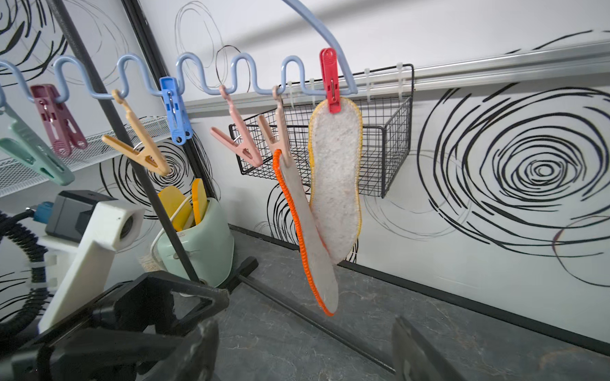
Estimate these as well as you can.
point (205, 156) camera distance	0.828 metres
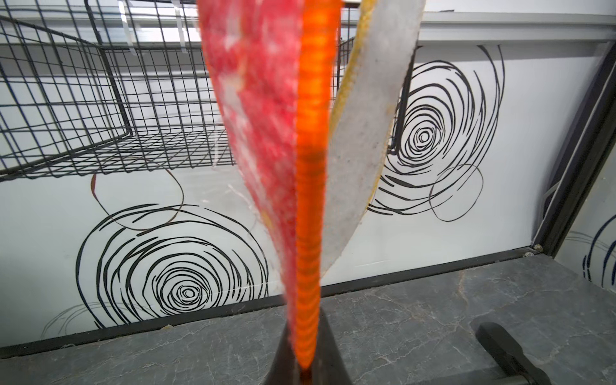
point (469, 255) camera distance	0.484 metres
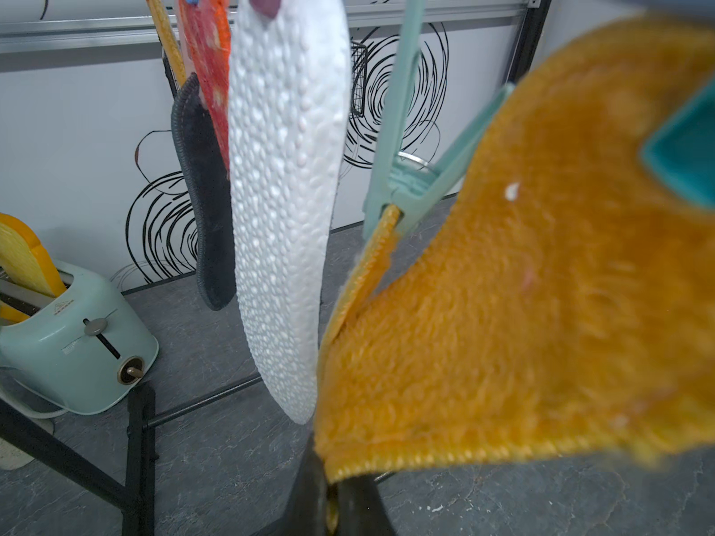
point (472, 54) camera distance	0.713 metres
